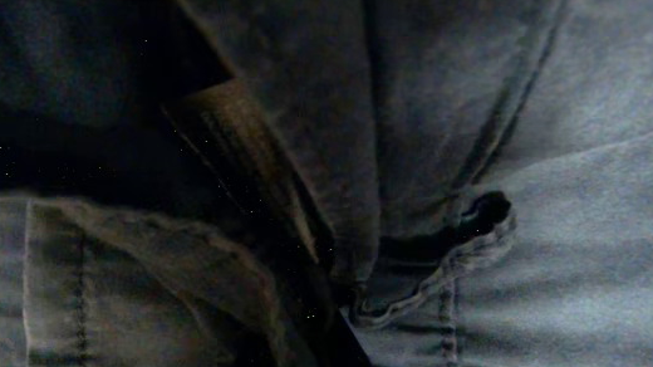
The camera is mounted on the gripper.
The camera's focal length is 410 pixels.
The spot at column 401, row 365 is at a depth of 10.7 centimeters.
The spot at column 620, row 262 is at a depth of 11.3 centimeters.
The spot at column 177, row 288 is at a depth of 9.1 centimeters.
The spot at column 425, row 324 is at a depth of 10.7 centimeters.
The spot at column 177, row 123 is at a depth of 8.9 centimeters.
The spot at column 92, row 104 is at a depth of 8.1 centimeters.
